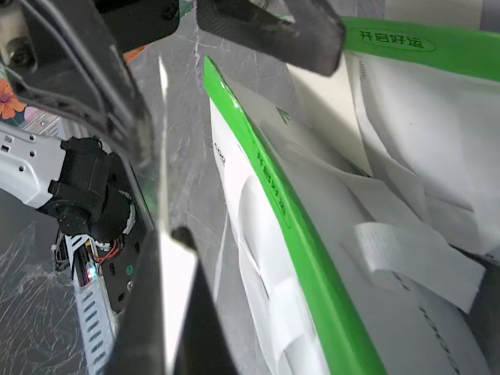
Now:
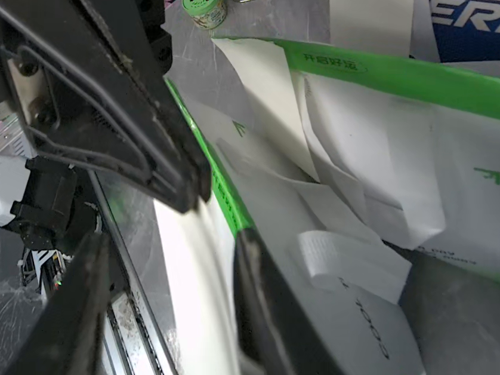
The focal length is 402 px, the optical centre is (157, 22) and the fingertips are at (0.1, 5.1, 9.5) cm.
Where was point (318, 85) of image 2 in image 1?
[375, 66]
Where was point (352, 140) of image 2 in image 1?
[413, 130]
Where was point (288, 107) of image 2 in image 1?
[340, 91]
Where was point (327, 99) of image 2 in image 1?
[386, 83]
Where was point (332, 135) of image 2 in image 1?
[389, 124]
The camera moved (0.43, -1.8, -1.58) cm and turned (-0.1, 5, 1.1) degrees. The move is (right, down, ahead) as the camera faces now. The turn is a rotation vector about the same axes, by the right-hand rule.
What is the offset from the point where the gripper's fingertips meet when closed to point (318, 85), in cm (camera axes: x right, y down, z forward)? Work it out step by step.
Match in image 1: (375, 66)
Lens distortion: small, but non-square pixels can throw off triangulation
Depth by eye ~ 29.1 cm
Right of the camera ~ 11.6 cm
Down from the camera ~ 4.2 cm
Offset = (right, down, depth) - fingertips = (11.6, 4.2, 29.1) - (0.1, 5.1, 9.5) = (11.5, -0.9, 19.6) cm
Is that point where the fingertips would close? no
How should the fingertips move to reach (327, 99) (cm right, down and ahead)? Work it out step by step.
Match in image 1: (386, 83)
Lens distortion: small, but non-square pixels can throw off triangulation
Depth by eye ~ 29.1 cm
Right of the camera ~ 12.3 cm
Down from the camera ~ 5.2 cm
Offset = (right, down, depth) - fingertips = (12.3, 5.2, 29.1) - (0.1, 5.1, 9.5) = (12.2, 0.1, 19.6) cm
Is that point where the fingertips would close? no
